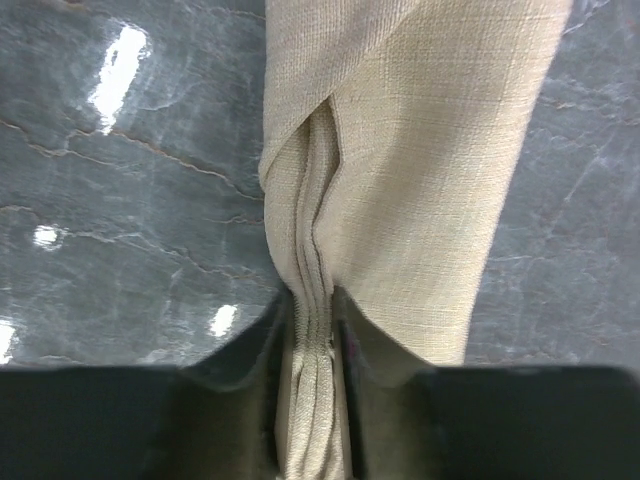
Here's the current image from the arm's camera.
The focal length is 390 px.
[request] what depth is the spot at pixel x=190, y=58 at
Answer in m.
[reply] Approx. 0.119 meters.
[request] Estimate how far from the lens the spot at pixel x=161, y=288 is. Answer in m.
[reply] Approx. 0.143 meters.
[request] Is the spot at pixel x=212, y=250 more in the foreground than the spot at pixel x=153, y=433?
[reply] No.
